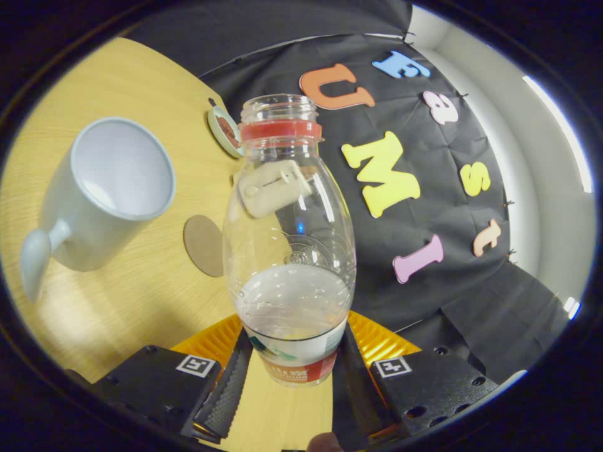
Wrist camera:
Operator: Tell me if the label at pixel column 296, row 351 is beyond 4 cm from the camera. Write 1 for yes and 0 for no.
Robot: 1
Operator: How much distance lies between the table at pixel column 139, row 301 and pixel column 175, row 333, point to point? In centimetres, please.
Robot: 4.7
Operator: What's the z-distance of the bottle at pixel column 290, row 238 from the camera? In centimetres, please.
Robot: 7.8
